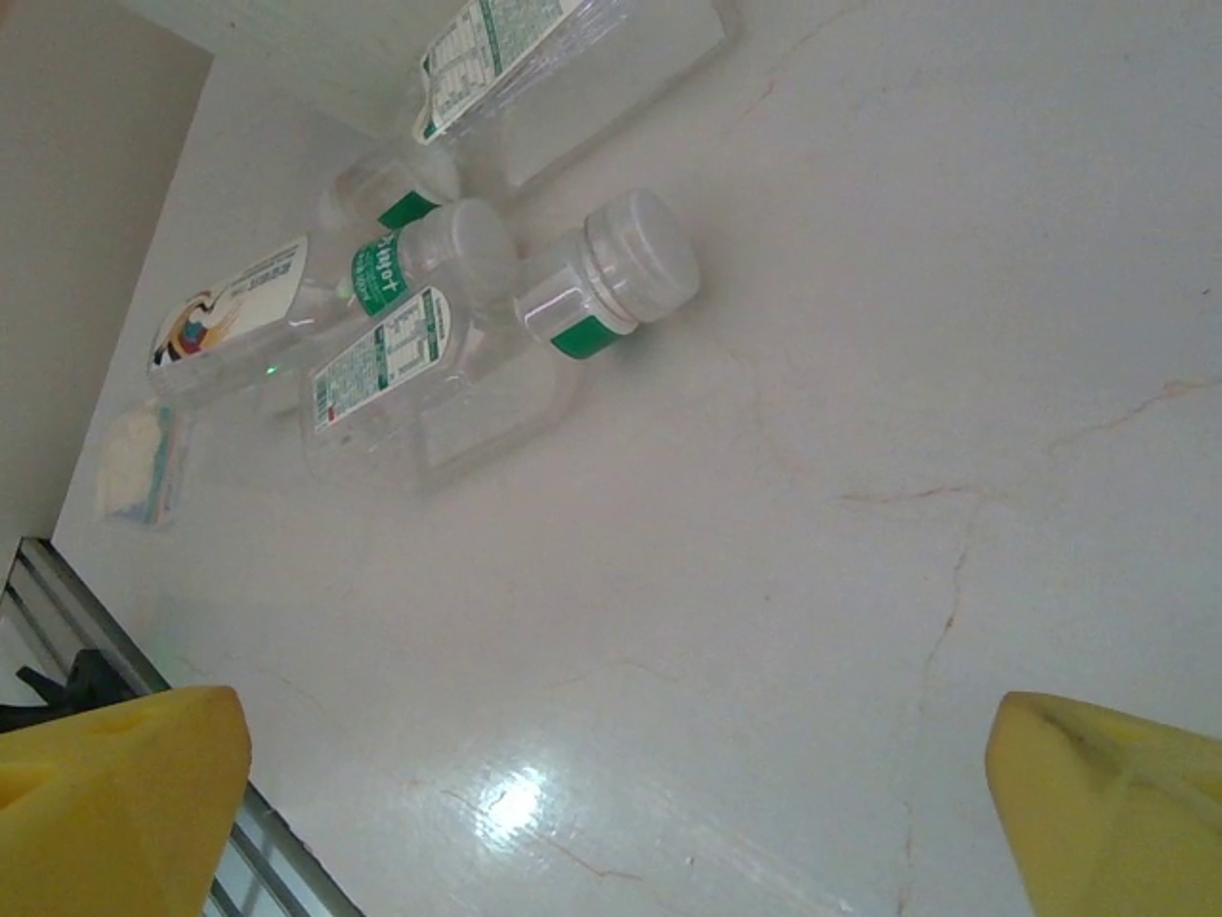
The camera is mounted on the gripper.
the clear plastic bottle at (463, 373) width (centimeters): 7.3
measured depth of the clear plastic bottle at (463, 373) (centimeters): 25.4
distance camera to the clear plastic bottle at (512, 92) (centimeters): 27.2
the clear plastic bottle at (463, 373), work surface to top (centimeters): 5.9
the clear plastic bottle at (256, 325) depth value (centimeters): 32.2
